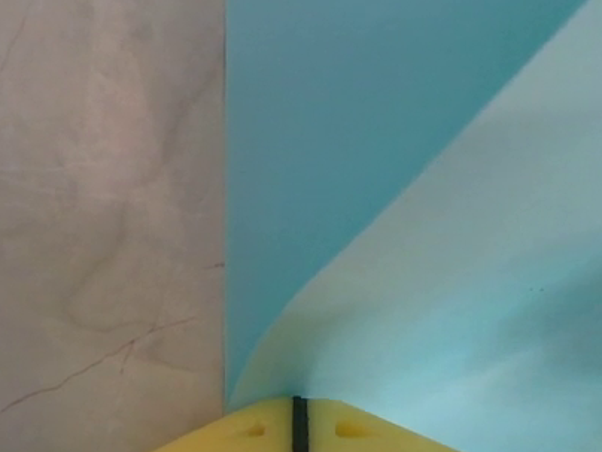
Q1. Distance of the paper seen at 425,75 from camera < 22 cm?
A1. yes

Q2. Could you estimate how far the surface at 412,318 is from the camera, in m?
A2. Its depth is about 0.103 m.

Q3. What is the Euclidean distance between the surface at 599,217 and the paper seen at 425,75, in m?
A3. Approximately 0.058 m.

